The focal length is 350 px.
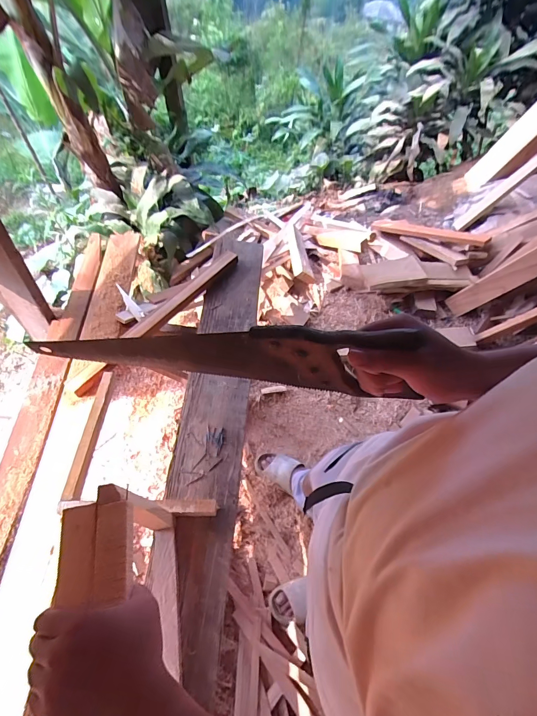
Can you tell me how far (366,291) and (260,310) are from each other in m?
0.591

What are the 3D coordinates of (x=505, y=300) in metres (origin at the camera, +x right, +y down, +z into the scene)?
(1.152, -0.281, 1.704)

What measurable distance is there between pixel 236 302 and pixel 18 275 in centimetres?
52.6

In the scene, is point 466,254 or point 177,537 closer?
point 177,537

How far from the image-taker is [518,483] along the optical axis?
0.730 feet

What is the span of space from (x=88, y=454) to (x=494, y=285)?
178.6 centimetres

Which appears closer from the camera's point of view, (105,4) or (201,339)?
(201,339)

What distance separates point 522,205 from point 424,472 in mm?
2396

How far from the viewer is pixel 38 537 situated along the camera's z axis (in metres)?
0.672

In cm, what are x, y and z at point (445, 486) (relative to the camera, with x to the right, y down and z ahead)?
(13.9, 10.0, 27.4)

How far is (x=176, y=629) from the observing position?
23.31 inches

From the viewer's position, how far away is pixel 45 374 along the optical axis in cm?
83.9

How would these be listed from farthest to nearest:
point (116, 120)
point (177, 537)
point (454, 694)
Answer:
1. point (116, 120)
2. point (177, 537)
3. point (454, 694)

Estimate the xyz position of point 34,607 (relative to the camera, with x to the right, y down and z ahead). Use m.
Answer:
(-0.411, 0.439, 0.615)

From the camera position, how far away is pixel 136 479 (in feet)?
3.893

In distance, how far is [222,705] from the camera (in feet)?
3.281

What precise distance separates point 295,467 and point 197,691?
81.8cm

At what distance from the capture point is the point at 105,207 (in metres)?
1.552

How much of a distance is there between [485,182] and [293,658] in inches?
103.39

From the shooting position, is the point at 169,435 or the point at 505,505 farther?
the point at 169,435

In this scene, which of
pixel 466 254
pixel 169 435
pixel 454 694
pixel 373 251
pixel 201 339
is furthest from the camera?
pixel 373 251

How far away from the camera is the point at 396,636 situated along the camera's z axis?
25.0 centimetres

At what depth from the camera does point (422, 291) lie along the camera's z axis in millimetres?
1794
